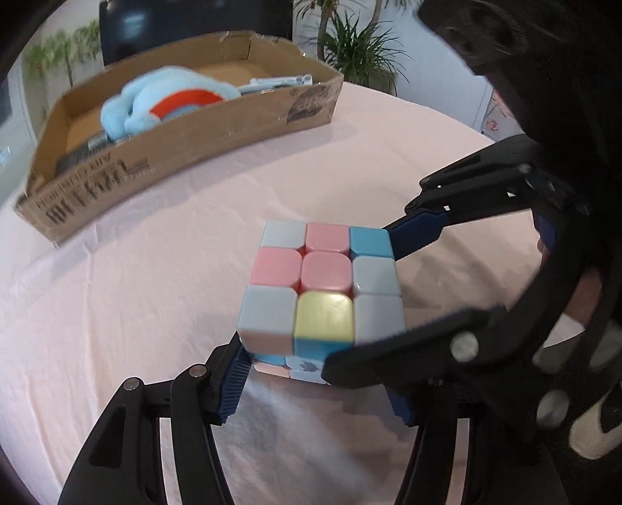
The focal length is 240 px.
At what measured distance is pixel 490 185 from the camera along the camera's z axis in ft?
0.221

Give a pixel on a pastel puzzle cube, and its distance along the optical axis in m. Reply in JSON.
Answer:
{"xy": [321, 295], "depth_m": 0.078}

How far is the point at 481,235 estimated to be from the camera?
0.511 feet

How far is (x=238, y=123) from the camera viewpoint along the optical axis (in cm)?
20.1

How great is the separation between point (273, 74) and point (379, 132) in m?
0.234

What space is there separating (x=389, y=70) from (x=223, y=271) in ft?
5.864

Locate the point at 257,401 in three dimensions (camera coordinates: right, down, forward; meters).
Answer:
(-0.021, 0.057, 0.085)

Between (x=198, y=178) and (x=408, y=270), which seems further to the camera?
(x=198, y=178)

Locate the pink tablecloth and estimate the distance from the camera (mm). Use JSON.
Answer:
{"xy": [156, 291], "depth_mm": 113}

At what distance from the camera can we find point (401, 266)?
5.21 inches

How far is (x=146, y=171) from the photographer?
0.568ft

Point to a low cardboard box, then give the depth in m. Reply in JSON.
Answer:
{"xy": [187, 144], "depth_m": 0.182}

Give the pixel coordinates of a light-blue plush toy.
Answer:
[163, 101]

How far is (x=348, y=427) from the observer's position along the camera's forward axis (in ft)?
0.263

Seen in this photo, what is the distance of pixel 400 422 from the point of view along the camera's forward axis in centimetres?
8.1

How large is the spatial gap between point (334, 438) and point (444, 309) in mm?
87

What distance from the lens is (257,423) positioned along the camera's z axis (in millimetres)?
79

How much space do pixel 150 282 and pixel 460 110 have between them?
1.859 meters

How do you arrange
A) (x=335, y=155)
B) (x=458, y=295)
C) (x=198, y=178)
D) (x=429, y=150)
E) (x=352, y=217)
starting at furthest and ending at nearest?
(x=429, y=150) > (x=335, y=155) > (x=198, y=178) > (x=352, y=217) > (x=458, y=295)

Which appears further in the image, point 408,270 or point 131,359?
point 408,270

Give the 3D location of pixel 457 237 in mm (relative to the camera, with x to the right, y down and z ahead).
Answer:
(109, -19, 152)
